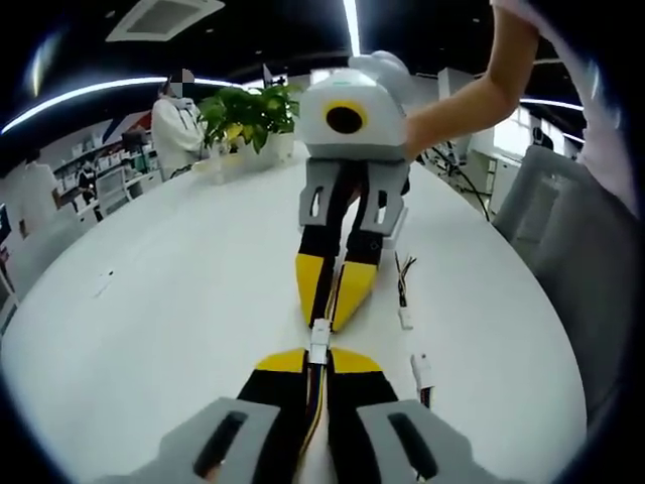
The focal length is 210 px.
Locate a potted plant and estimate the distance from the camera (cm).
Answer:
[247, 116], 50.5 cm

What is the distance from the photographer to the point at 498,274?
172 mm

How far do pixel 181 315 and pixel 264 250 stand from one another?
11.8cm

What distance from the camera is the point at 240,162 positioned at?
0.582 m

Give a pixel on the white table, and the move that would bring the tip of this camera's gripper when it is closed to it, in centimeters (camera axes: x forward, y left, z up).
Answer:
(151, 303), offset (4.1, 17.6, -0.5)

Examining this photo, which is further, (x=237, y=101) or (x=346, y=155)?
(x=237, y=101)

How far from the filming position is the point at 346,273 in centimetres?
13.6

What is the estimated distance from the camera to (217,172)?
22.04 inches

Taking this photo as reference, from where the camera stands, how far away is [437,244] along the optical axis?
0.228 m

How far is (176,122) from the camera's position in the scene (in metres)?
1.018

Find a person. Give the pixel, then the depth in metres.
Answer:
(176, 122), 1.018 metres

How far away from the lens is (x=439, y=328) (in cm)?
13.5

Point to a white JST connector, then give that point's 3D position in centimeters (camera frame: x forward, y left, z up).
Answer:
[319,341], at (12.2, 0.1, -5.6)

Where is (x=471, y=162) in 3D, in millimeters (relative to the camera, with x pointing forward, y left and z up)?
(2793, -2615, 1521)

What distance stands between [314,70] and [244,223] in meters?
6.159

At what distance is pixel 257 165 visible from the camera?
61.3cm

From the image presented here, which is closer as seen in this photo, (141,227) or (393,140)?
(393,140)

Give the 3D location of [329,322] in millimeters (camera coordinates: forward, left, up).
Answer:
(138, -5, -49)

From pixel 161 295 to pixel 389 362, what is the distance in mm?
222

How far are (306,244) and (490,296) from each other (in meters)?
0.177

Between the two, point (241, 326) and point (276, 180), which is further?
point (276, 180)
